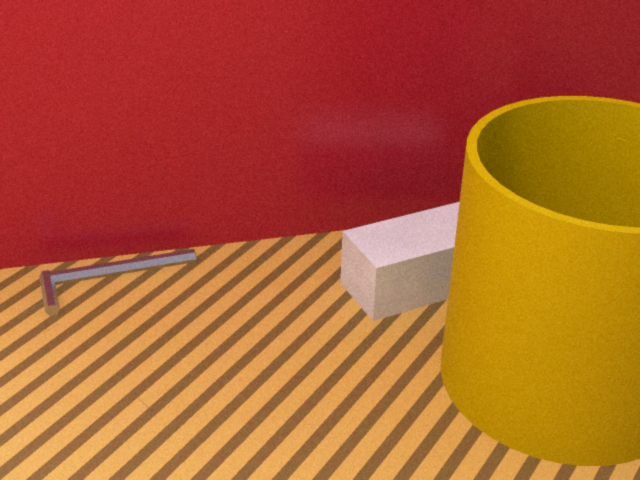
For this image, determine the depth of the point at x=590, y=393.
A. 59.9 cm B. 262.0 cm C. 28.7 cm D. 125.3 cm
C.
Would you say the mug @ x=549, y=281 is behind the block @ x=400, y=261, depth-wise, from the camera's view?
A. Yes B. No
B.
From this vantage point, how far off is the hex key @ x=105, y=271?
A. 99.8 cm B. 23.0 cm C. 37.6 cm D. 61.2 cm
C.
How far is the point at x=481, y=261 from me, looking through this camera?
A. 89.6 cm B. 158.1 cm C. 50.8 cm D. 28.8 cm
D.
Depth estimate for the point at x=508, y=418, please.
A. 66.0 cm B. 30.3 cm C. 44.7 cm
B.
